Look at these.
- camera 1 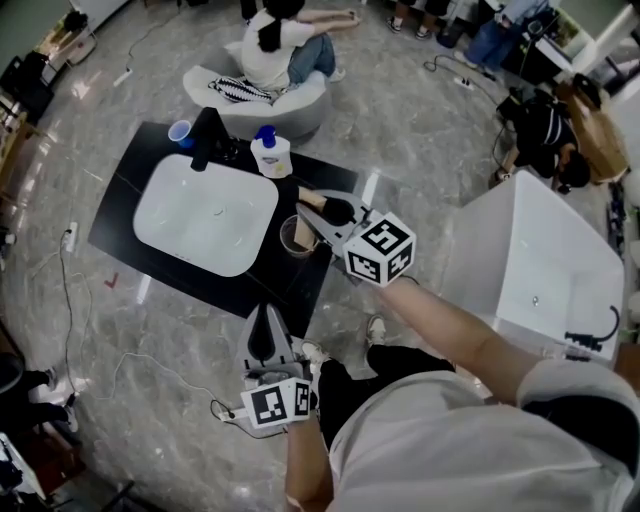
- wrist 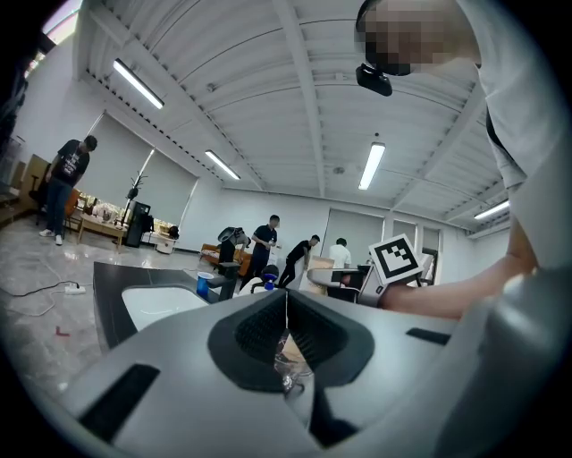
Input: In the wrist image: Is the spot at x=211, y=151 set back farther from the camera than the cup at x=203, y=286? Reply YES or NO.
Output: YES
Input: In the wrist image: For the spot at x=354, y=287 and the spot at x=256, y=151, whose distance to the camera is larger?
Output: the spot at x=256, y=151
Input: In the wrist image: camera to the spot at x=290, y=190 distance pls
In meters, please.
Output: 3.99 m
